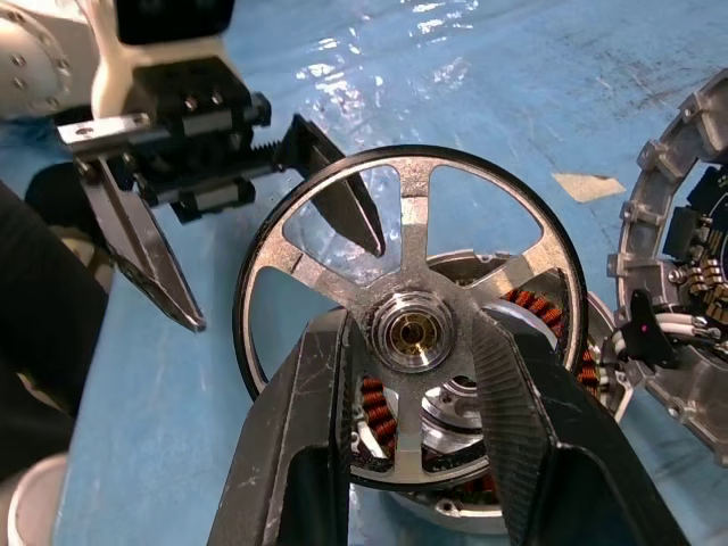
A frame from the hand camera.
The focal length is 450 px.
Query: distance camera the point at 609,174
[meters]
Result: Approx. 0.227 m.
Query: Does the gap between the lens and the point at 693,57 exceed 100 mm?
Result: Yes.
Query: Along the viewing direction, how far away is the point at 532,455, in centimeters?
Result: Approx. 6.4 cm.
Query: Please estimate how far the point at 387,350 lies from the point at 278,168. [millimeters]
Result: Approx. 124 mm.
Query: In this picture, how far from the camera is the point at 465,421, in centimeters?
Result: Approx. 12.9 cm.
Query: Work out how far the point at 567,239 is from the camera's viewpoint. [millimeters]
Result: Approx. 100 mm.
